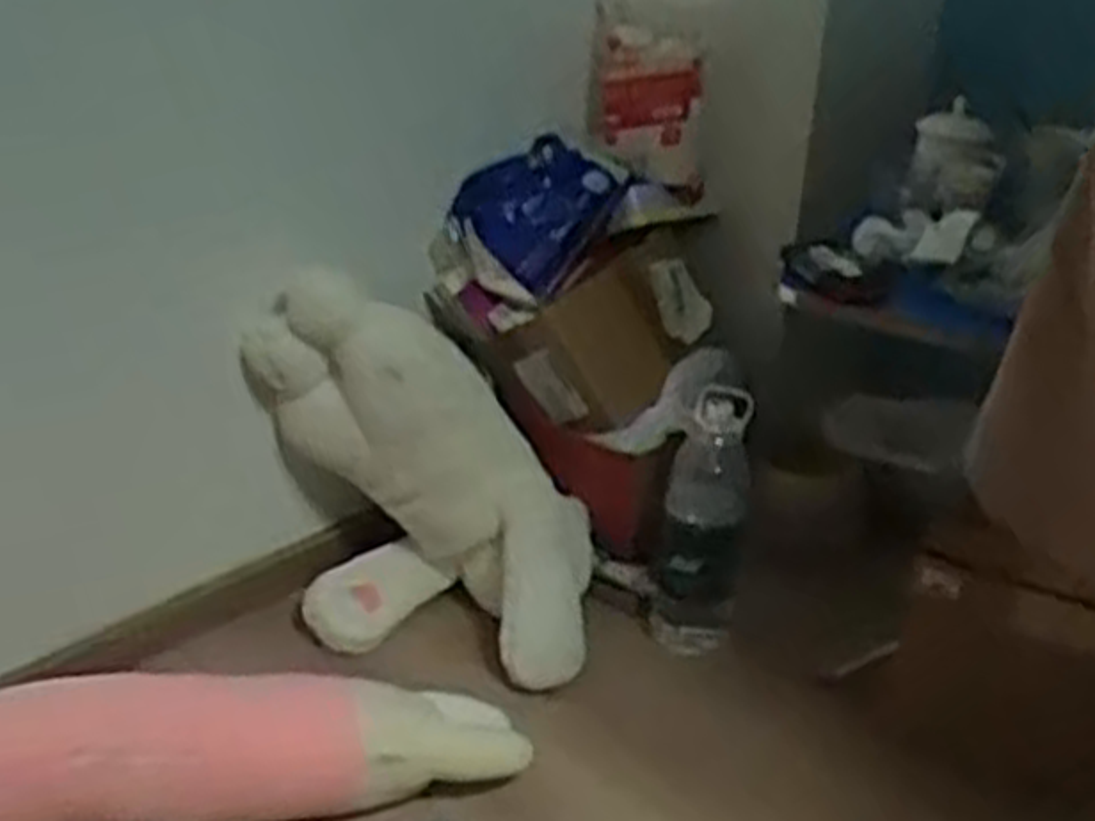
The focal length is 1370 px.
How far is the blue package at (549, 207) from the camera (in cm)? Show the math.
Edge pixels: (622, 167), (523, 291)
Physical span ≈ 20.9 cm
Span in pixels = √((622 − 523)² + (291 − 167)²) = 159 px
Distance = focal length × physical span / span in pixels = 1370 × 20.9 / 159 = 180.1 cm
